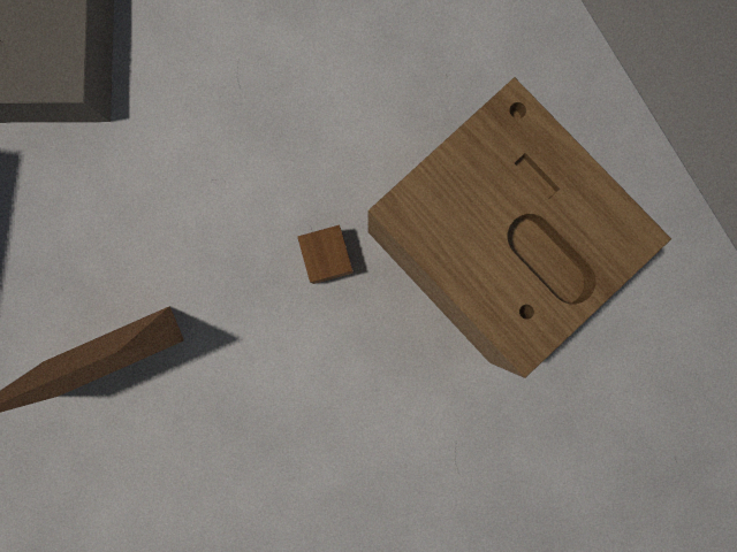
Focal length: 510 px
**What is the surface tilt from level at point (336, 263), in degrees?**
0°.

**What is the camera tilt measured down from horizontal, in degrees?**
86°.

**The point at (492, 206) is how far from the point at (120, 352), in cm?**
18 centimetres.

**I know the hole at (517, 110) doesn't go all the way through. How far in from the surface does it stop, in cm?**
1 centimetre.

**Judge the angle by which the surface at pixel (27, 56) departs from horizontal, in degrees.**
0°.

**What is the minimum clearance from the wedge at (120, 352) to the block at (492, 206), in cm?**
13 centimetres.

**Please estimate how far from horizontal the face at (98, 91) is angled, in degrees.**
90°.

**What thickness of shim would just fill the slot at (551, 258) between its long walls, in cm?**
2 centimetres.

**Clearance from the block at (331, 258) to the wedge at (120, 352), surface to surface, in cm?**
8 centimetres.

